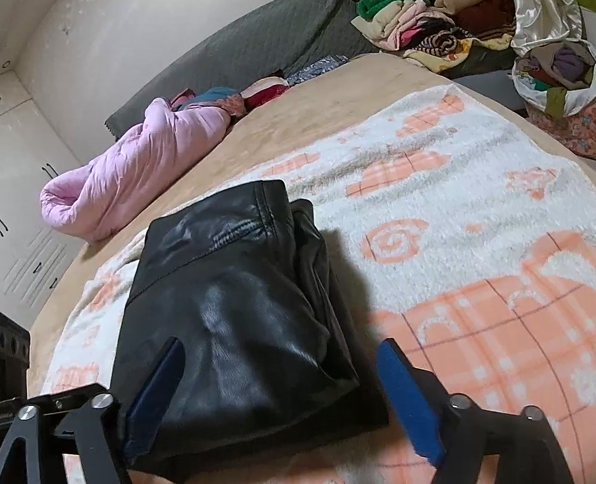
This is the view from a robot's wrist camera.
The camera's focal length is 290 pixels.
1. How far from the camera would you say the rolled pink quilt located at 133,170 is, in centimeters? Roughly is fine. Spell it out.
ninety-five centimetres
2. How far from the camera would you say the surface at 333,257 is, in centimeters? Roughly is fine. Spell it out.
thirty centimetres
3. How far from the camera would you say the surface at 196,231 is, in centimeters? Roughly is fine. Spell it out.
twenty-seven centimetres
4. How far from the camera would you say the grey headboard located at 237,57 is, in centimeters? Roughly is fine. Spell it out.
one hundred sixty-one centimetres
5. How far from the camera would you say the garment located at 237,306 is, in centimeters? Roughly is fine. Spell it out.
eighteen centimetres
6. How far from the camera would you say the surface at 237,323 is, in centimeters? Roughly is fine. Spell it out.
seventeen centimetres
